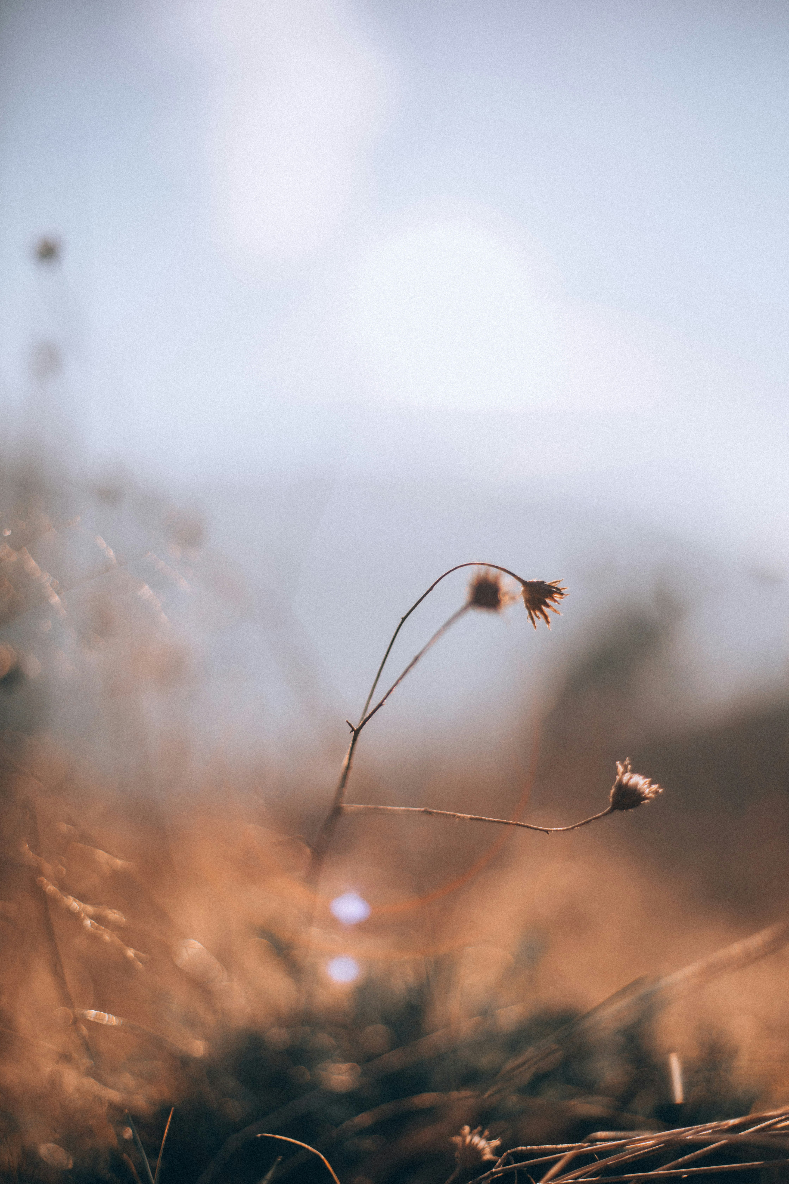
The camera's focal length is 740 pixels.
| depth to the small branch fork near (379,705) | 0.20 meters |
